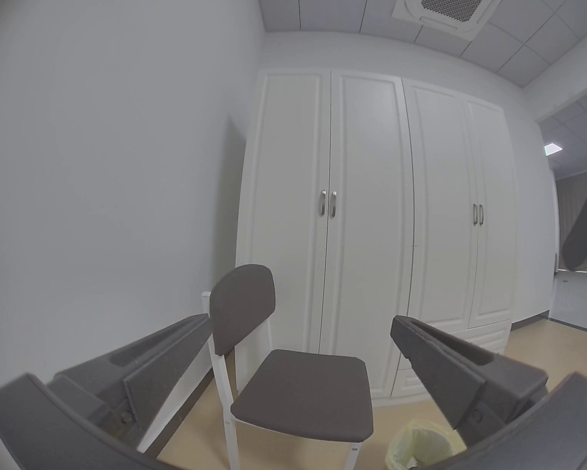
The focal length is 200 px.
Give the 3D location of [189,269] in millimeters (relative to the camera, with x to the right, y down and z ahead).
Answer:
(-479, 161, 857)

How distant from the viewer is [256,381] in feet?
1.821

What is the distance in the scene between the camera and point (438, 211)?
798mm

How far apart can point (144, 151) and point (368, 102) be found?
0.990 m

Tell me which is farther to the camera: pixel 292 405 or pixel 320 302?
pixel 320 302

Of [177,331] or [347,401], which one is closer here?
[177,331]

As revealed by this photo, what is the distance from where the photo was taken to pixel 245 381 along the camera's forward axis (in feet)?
2.836

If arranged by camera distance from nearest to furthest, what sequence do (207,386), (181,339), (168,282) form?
(181,339), (168,282), (207,386)

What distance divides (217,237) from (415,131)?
1.212m

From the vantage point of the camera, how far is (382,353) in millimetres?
820

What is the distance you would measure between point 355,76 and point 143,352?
1.218 metres

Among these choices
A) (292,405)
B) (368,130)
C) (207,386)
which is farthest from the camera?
(207,386)

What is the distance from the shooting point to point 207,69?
0.770 meters

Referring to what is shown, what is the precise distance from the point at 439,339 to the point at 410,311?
36.83 inches

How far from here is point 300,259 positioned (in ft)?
2.792

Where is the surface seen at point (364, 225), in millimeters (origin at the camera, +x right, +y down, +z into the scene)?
(305, -41, 829)

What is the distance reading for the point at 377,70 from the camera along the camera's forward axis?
133.5 cm

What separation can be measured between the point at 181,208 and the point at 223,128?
23.17 inches

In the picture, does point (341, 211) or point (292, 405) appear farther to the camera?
point (341, 211)

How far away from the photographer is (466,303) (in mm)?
783

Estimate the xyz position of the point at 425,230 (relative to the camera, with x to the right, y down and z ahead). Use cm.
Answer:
(60.0, -1.6, 80.5)

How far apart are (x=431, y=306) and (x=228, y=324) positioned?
0.888 m

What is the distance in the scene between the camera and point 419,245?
808mm
